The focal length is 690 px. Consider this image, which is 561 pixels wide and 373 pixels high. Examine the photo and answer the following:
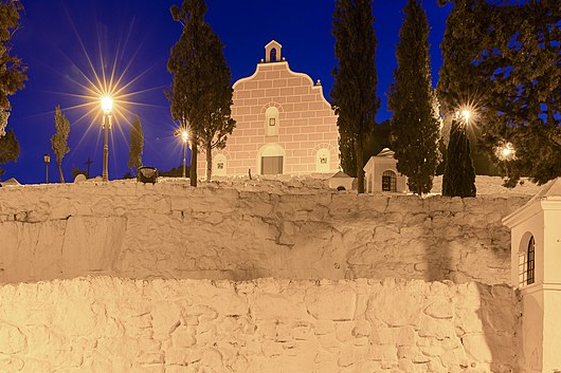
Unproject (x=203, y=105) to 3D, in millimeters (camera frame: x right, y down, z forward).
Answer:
(-3226, -3420, 29109)

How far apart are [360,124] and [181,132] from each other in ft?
25.7

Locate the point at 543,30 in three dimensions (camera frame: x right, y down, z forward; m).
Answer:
(6.77, -4.03, 18.08)

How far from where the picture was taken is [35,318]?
444 inches

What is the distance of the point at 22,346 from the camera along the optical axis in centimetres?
1110

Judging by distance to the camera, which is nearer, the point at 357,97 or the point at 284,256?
the point at 284,256

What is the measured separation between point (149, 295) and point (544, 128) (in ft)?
37.6

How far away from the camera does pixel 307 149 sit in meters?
41.4

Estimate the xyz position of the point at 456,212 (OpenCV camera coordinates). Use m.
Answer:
(4.65, 0.70, 18.43)

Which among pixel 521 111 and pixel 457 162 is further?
pixel 457 162

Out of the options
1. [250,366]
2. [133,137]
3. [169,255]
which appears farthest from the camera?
[133,137]

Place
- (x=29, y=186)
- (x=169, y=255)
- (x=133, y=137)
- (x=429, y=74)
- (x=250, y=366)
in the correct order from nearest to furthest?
(x=250, y=366), (x=169, y=255), (x=29, y=186), (x=429, y=74), (x=133, y=137)

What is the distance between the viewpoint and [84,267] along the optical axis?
56.4 feet

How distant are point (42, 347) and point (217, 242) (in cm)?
675

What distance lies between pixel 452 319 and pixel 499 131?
28.0 ft

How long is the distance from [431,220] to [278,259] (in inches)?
166

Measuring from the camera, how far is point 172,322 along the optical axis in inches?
443

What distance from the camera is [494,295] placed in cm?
1165

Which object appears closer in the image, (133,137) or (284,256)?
(284,256)

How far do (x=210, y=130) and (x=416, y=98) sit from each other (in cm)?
907

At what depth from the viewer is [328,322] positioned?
446 inches

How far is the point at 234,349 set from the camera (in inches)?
439

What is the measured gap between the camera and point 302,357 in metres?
11.2
